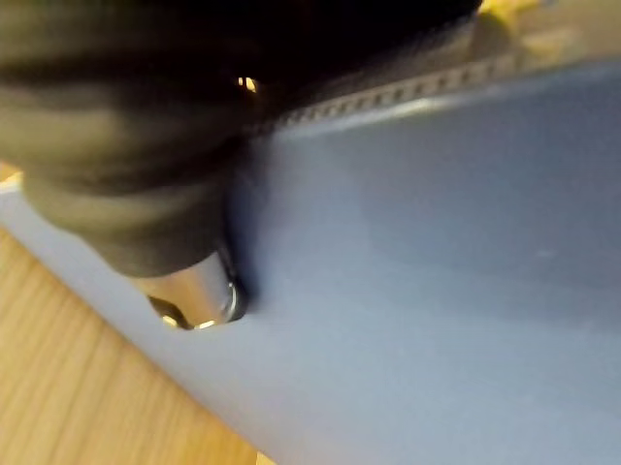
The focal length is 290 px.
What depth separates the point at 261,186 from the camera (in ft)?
0.22

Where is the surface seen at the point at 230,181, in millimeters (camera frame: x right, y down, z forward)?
(-16, -14, 67)

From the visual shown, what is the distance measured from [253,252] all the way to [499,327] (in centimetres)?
6.3

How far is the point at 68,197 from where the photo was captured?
0.05 metres

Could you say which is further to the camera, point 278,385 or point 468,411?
point 278,385

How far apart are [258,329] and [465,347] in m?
0.08

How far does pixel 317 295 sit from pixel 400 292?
0.02 metres

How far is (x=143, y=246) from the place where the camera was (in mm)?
63

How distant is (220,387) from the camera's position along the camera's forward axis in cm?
17.3

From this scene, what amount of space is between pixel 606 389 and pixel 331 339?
0.07 m

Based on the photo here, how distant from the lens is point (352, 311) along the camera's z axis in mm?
83

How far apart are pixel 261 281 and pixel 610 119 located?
82 mm

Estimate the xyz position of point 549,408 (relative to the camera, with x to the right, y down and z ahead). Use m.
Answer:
(0.065, 0.043, 0.075)

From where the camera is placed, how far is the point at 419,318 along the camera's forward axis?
74 millimetres

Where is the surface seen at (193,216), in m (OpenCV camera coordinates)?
(-0.023, -0.006, 0.063)

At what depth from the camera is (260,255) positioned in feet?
0.27

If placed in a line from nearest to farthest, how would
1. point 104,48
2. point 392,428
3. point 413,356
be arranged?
1. point 104,48
2. point 413,356
3. point 392,428

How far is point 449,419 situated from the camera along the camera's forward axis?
9.9cm

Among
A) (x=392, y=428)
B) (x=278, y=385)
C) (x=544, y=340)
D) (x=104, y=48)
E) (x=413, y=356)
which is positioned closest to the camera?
(x=104, y=48)

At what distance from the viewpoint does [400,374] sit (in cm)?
9.3

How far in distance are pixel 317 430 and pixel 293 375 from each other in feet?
0.16

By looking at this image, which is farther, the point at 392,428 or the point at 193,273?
the point at 392,428

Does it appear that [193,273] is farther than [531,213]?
Yes
